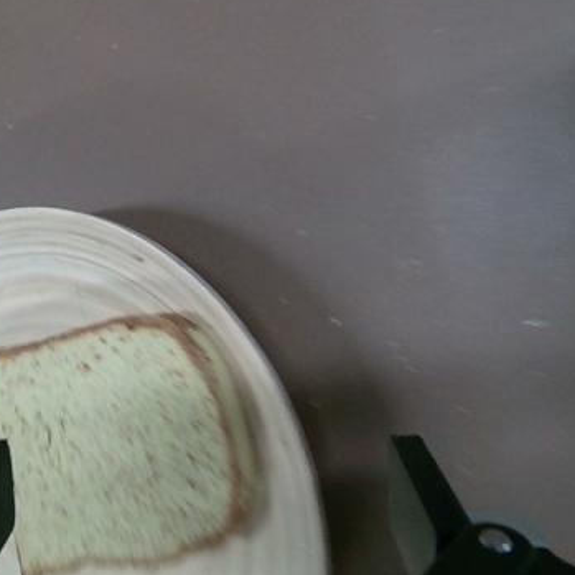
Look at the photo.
Q: from the fingertips, is the plate @ 14,275 under 32 cm away
A: Yes
